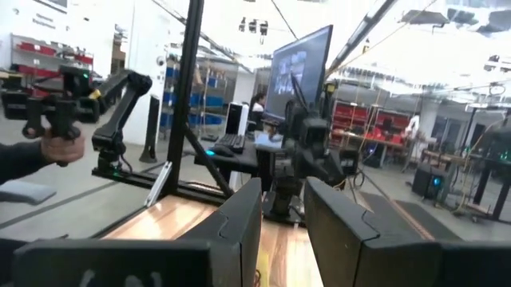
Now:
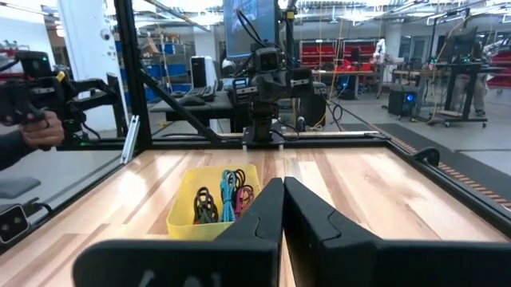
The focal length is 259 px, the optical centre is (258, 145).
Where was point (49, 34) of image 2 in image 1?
[113, 48]
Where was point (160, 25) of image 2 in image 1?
[209, 59]
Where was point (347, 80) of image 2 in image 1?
[375, 147]
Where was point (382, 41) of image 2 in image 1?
[417, 117]
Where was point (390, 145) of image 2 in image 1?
hidden
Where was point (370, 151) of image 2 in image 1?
hidden
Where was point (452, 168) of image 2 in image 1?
hidden
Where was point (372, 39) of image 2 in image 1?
[407, 113]
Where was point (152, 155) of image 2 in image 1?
[174, 202]
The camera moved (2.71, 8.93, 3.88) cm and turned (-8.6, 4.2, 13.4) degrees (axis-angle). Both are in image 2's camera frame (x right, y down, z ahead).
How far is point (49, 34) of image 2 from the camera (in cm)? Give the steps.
Match in image 1: (113, 48)
Lens distortion: small
Without the rotation = (113, 48) rotated by (8.6, -4.2, -13.4) degrees = (51, 39)
Disparity in y = 39 - 34 = 5 px, too small to triangulate
Depth ≈ 460.7 cm
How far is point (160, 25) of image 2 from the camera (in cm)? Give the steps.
Match in image 1: (209, 59)
Lens distortion: small
Without the rotation = (209, 59) rotated by (8.6, -4.2, -13.4) degrees = (160, 29)
Disparity in y = 29 - 25 = 4 px, too small to triangulate
Depth ≈ 460.5 cm
